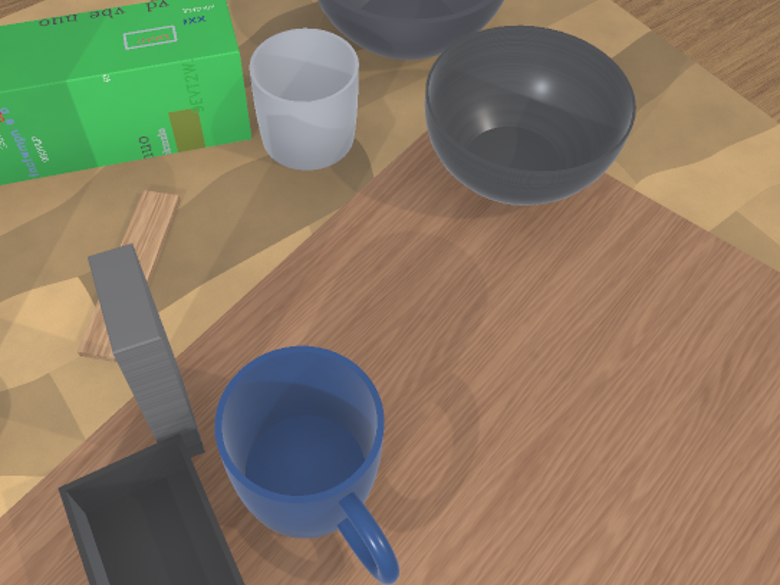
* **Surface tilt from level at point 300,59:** 89 degrees
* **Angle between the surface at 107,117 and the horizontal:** 90 degrees
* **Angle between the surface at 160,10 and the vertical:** 90 degrees
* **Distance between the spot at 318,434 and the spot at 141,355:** 0.14 metres
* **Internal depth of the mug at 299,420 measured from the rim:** 0.07 metres
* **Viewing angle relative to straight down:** 33 degrees
